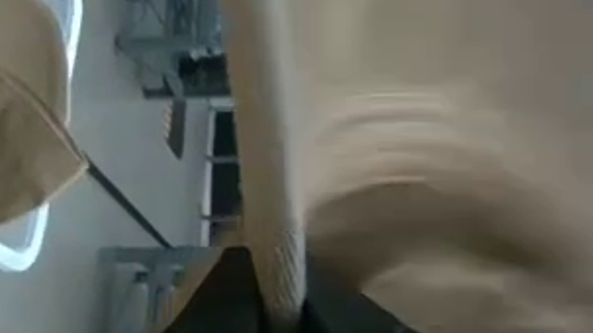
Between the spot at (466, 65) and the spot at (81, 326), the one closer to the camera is the spot at (466, 65).
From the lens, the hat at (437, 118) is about 0.18 meters away.
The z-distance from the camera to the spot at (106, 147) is 3.12 meters.
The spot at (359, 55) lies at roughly 0.17 meters from the camera.
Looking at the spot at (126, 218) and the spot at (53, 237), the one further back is the spot at (126, 218).
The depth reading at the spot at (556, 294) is 0.18 meters.
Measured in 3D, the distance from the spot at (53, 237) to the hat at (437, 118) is 2.61 meters.
